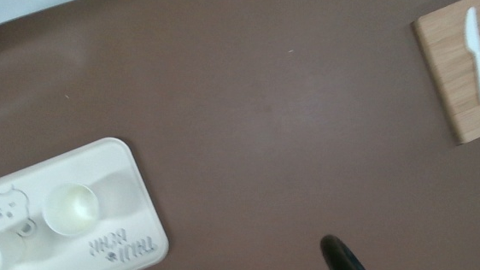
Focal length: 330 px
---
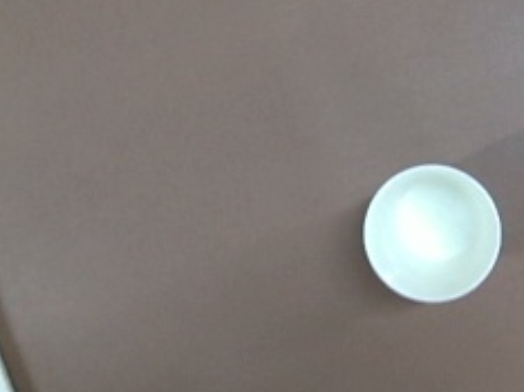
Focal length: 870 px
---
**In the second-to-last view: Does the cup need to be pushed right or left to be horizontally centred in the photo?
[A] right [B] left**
A

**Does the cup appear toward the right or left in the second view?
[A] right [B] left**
A

